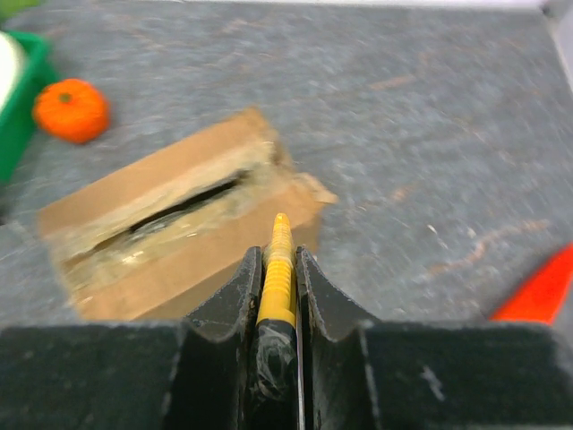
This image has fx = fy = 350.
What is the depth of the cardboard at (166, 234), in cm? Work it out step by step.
Physical size ~ 19.1 cm
Edge pixels: (64, 284), (295, 172)
Size in pixels = sqrt((295 - 64)**2 + (284 - 172)**2) = 257 px
Distance = focal length * physical size / size in pixels = 350 * 19.1 / 257 = 26.0 cm
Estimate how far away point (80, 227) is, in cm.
27.0
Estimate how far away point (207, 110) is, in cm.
47.6
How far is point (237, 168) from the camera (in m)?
0.29
